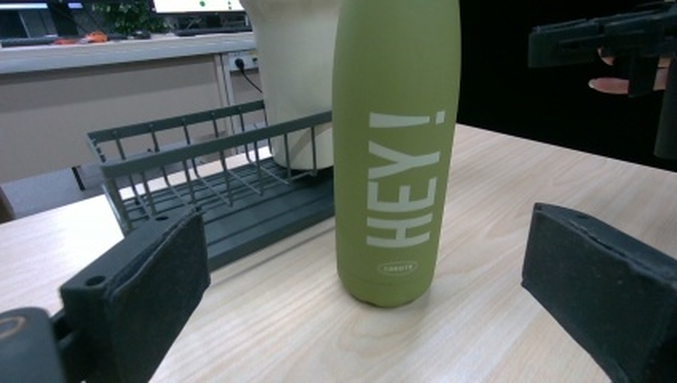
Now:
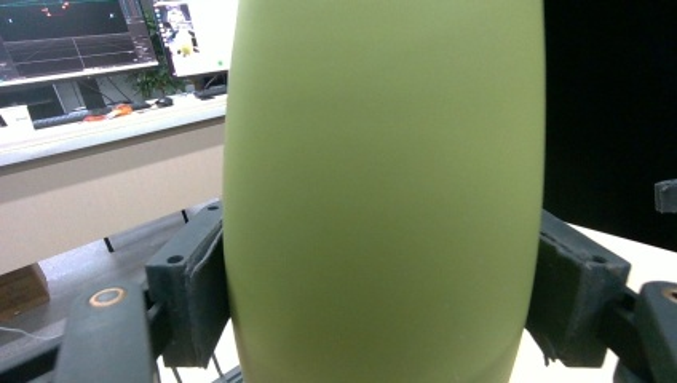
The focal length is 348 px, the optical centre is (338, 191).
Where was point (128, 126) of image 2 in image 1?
[102, 53]
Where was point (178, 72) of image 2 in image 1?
[157, 8]
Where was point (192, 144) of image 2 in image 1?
[169, 80]
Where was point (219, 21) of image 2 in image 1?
out of view
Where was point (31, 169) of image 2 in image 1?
out of view
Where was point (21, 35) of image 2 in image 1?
out of view
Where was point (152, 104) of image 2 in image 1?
[129, 36]
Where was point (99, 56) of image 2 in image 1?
out of view
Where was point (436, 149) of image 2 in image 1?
out of view
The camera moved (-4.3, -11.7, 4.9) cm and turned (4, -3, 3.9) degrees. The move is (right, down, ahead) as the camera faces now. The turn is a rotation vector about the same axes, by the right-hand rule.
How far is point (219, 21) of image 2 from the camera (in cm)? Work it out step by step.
In image 1: out of view, so can't triangulate
Estimated depth ~ 172.4 cm
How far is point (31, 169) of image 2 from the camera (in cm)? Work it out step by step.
In image 1: out of view, so can't triangulate
Estimated depth ~ 113.5 cm
